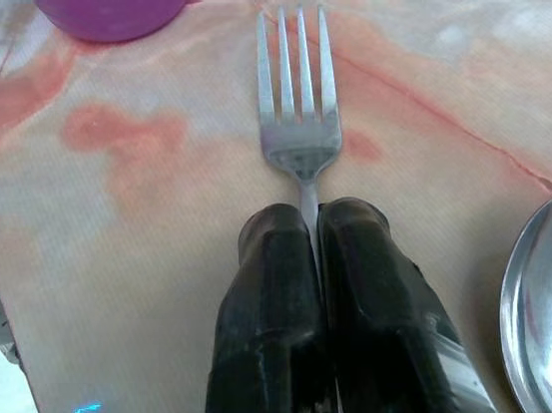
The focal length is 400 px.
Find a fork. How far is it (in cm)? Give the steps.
Position in the image: (300, 145)
Opposite edges: (261, 144), (340, 139)
Span in the image = √((340 - 261)² + (144 - 139)²) = 79 px
Physical span ≈ 2.5 cm
Depth = focal length × physical span / span in the image = 400 × 2.5 / 79 = 12.7 cm
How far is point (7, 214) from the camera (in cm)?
11.2
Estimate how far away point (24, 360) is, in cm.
9.4
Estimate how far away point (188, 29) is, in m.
0.141
